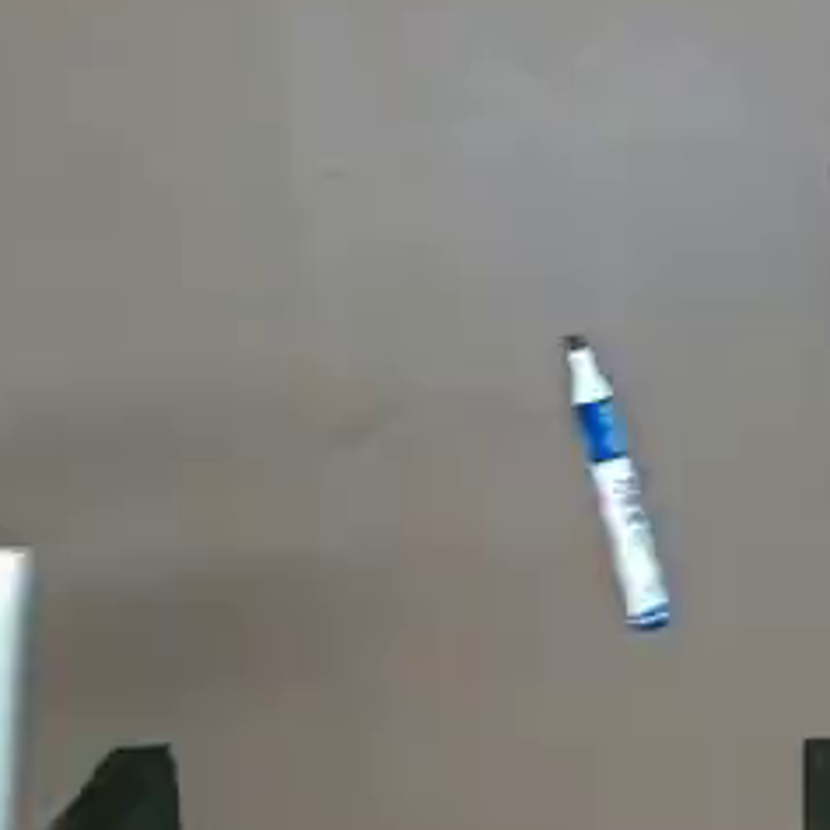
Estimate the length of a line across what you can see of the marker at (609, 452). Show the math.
Physical span ≈ 13.5 cm
Opposite edges: (583, 341), (651, 627)
Span in the image = √((651 - 583)² + (627 - 341)²) = 294 px
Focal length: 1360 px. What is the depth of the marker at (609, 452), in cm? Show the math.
Depth = focal length · physical span / span in the image = 1360 · 13.5 / 294 = 62.4 cm
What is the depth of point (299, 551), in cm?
59.9
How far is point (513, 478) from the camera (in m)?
0.610
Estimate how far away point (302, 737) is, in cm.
60.1
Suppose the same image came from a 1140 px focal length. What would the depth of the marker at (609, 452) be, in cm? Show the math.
Depth = focal length · physical span / span in the image = 1140 · 13.5 / 294 = 52.3 cm
